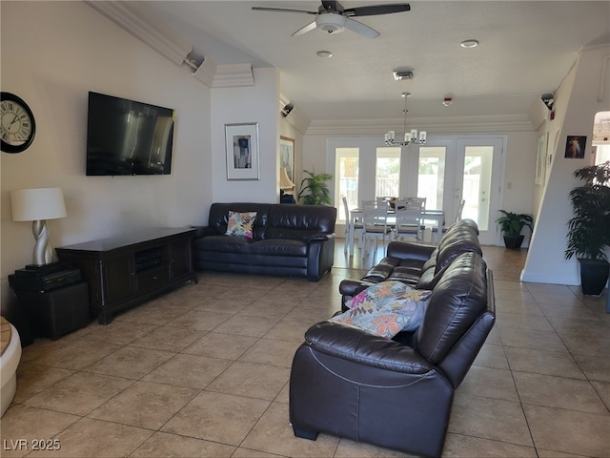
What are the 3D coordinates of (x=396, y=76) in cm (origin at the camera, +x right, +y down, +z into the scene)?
(130, -217, 570)

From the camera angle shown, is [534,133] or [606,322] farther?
[534,133]

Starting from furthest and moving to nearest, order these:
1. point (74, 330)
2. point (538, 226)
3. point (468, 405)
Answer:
point (538, 226)
point (74, 330)
point (468, 405)

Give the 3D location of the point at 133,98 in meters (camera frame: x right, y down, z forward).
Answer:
(-1.93, -1.47, 4.50)

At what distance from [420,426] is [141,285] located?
3.13 metres

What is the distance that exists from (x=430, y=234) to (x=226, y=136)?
4156mm

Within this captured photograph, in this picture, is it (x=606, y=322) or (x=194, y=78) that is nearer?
(x=606, y=322)

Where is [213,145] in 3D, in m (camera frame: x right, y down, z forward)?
(-1.43, -1.29, 6.20)

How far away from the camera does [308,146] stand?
866 centimetres

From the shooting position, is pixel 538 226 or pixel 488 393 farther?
pixel 538 226

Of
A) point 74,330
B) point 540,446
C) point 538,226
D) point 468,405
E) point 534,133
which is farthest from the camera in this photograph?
point 534,133

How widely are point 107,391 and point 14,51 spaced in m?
2.75

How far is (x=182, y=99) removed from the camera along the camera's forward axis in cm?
541

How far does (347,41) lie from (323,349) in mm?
3823

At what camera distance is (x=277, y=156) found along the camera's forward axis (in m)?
6.04

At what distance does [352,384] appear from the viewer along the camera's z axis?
185 centimetres

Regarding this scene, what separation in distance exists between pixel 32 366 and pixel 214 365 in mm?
1260

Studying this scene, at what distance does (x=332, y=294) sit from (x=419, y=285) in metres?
1.80

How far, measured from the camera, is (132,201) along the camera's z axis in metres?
4.58

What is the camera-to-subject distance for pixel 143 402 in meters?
2.37

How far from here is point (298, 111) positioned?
7801 mm

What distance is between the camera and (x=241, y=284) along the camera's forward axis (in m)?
4.92

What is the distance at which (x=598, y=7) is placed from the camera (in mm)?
3564
